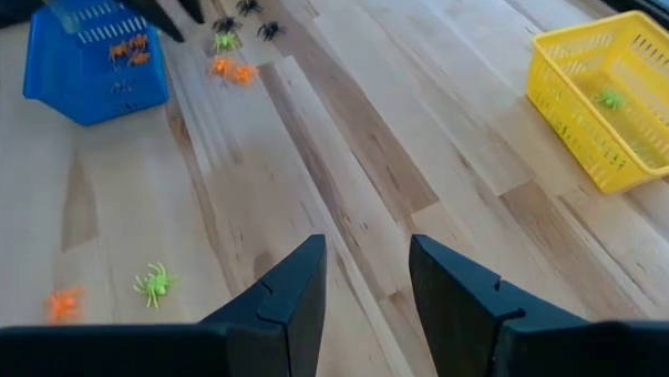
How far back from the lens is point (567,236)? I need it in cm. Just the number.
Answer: 27.8
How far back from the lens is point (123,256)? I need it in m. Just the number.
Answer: 0.291
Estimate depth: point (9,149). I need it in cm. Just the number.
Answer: 35.4
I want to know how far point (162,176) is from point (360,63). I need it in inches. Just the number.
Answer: 9.1
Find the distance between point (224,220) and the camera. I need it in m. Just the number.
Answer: 0.303
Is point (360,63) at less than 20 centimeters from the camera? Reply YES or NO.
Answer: NO
